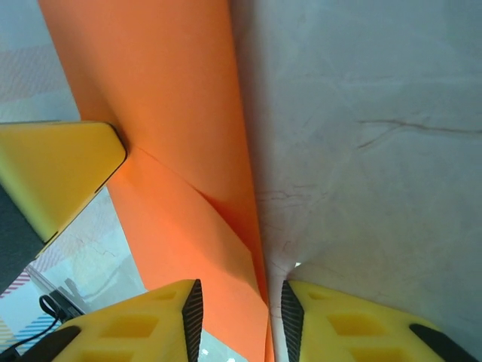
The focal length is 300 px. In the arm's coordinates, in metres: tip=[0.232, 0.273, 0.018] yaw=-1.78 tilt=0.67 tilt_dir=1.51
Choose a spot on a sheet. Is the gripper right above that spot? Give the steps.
Sheet: at (166, 98)
Going straight down, the gripper lands at: (256, 278)
Gap right in the picture ~ -0.031 m
Gap up in the picture ~ 0.056 m
Picture right, in the arm's axes = (cos(yaw), sin(yaw)) = (cos(-1.78), sin(-1.78)) = (-0.208, -0.978)
Picture up, in the arm's axes = (-sin(yaw), cos(yaw)) = (0.978, -0.208)
Move = gap right * picture right + gap up * picture up = -0.031 * (-0.208, -0.978) + 0.056 * (0.978, -0.208) = (0.061, 0.019) m
Target = tip + move = (0.232, 0.273) + (0.061, 0.019) = (0.293, 0.292) m
Distance to move = sqrt(0.061**2 + 0.019**2) = 0.064 m
Lined up (within 0.02 m)? 0.064 >= 0.02, so no
